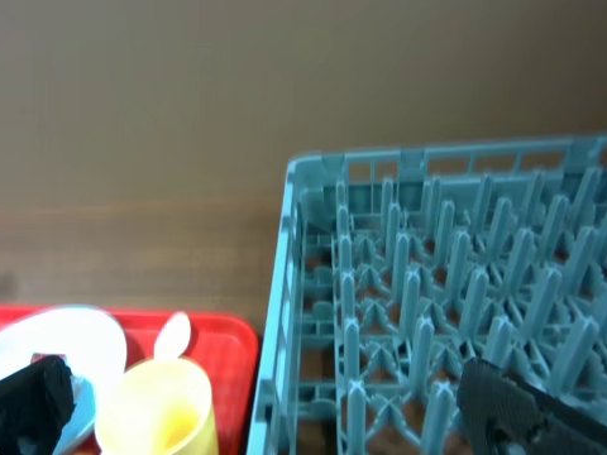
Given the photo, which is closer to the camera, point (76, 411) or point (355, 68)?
point (76, 411)

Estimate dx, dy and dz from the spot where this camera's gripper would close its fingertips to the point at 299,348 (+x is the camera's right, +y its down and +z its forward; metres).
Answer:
(0.004, 0.076, 0.283)

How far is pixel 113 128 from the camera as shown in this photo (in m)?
0.595

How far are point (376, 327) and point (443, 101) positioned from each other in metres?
0.333

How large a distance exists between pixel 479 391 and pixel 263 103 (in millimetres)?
530

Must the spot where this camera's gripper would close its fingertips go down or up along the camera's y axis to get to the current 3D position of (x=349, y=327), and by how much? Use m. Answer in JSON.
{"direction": "down", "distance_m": 0.038}

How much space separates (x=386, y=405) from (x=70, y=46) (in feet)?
1.895

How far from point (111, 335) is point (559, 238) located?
0.485 m

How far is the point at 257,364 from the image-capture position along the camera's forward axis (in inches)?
14.96

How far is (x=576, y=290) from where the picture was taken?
0.401m

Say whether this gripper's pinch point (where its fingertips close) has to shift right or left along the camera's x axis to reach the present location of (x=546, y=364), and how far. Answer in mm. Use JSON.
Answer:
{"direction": "right", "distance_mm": 213}

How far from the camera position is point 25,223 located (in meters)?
0.641

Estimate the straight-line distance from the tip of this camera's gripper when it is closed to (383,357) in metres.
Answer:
0.284

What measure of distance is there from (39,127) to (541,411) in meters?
0.712

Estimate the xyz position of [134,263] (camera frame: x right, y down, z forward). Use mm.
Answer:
(-226, 48, 529)

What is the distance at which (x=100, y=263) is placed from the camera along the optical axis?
0.534 meters

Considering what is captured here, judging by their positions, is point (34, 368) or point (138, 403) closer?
point (34, 368)

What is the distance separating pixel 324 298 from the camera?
44.2cm

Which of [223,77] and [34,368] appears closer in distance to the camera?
[34,368]

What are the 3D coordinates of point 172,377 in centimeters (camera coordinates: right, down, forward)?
(-9.6, 11.0, 29.2)

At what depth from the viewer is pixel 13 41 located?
52.2cm

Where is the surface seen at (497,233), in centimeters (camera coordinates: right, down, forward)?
(19.9, 0.6, 44.5)

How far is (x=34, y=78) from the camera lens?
1.810 ft

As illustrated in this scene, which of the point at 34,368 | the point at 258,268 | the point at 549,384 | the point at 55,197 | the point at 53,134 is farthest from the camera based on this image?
the point at 55,197

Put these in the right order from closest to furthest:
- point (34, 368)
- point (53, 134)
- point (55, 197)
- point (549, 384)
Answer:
point (34, 368), point (549, 384), point (53, 134), point (55, 197)

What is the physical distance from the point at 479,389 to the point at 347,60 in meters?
0.511

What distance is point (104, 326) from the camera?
41.2cm
